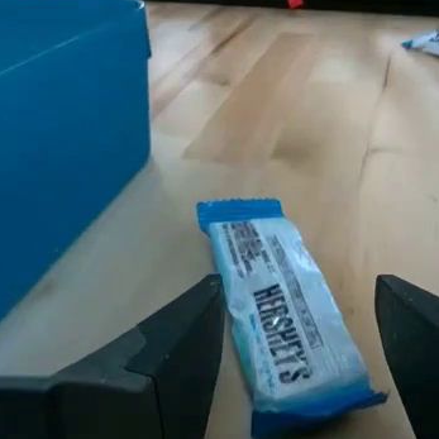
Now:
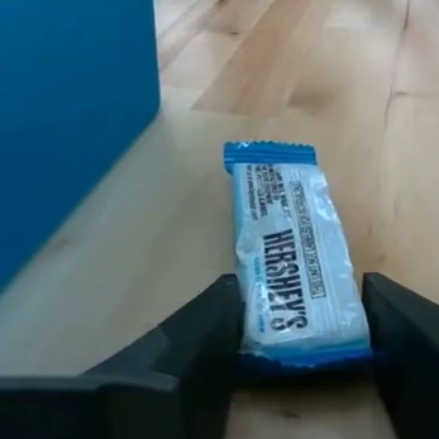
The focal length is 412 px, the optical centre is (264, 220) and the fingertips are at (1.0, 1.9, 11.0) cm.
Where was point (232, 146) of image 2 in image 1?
[204, 205]
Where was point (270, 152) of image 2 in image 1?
[242, 209]
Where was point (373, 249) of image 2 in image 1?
[345, 302]
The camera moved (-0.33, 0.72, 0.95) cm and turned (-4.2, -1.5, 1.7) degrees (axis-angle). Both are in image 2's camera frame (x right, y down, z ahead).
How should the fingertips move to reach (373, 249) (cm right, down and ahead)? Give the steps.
Same point in image 1: (345, 302)
Lens distortion: small
Without the rotation = (345, 302) rotated by (4.2, 1.5, -1.7) degrees = (357, 269)
Shift in y = 269 - 249 = 20 px
Pixels from centre = 269 - 220 = 49 px
Depth = (focal length * move down - pixels from centre * move ahead) / shift = (412 * 0.72 - 49 * 0.95) / 20 = (296.64 - 46.55) / 20 = 250.09 / 20 = 12.5 cm
Right of the camera = (x - centre x) * depth / focal length = (373 - 264) * 12.5 / 412 = 3.3 cm
Down from the camera = (y - centre y) * depth / focal length = (249 - 220) * 12.5 / 412 = 0.9 cm
Offset = (right, down, depth) - fingertips = (3.3, 0.9, 12.5) - (1.0, 1.9, 11.0) = (2.3, -1.0, 1.5) cm
Would the fingertips close on that exact spot? no
